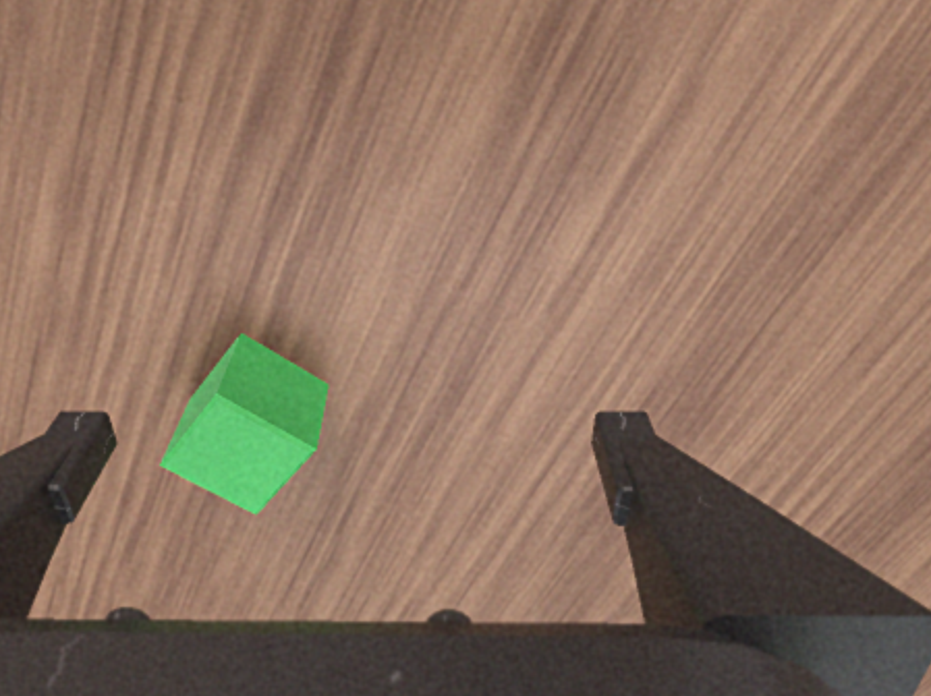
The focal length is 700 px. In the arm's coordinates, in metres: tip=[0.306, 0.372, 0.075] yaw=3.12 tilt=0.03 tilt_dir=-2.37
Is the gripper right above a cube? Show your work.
Cube: pixel (247, 425)
Going straight down, the gripper lands at: (375, 243)
Gap right in the image: about -0.034 m
Gap up in the image: about -0.039 m
Image right, in the arm's axes = (cos(yaw), sin(yaw)) = (cos(3.12), sin(3.12)) = (-1.000, 0.022)
Image up, in the arm's axes = (-sin(yaw), cos(yaw)) = (-0.022, -1.000)
Move = gap right * image right + gap up * image up = -0.034 * (-1.000, 0.022) + (-0.039) * (-0.022, -1.000) = (0.035, 0.038) m
Goal = tip + move = (0.306, 0.372) + (0.035, 0.038) = (0.341, 0.410) m
Distance to move = sqrt(0.035^2 + 0.038^2) = 0.052 m
Lined up (within 0.02 m)? 0.052 >= 0.02, so no
